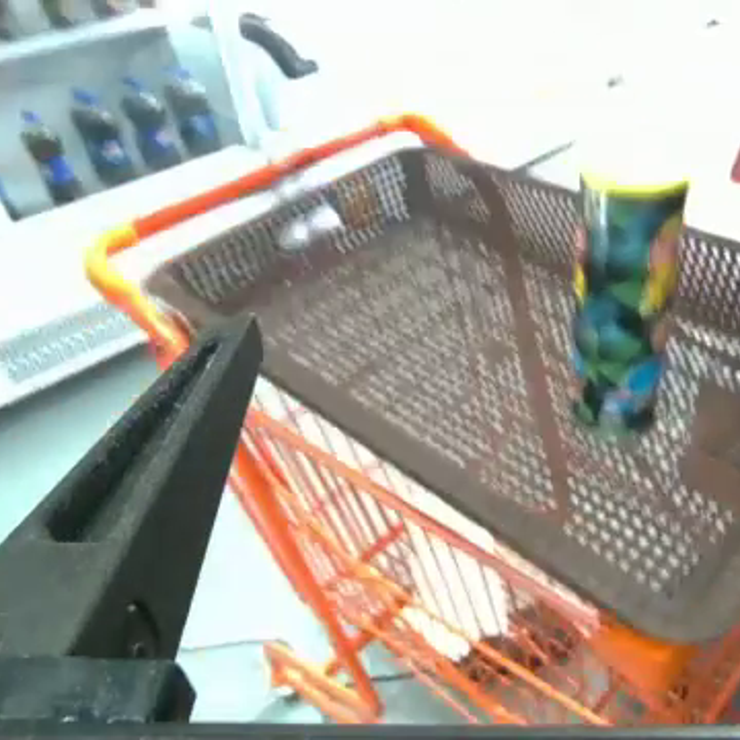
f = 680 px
Q1. Does the chips can at pixel (621,299) fit in 1 inch of space side to side? Return JSON.
A1. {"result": false}

Q2. Depth reading at the chips can at pixel (621,299) in inches? Return JSON.
A2. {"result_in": 17.0}

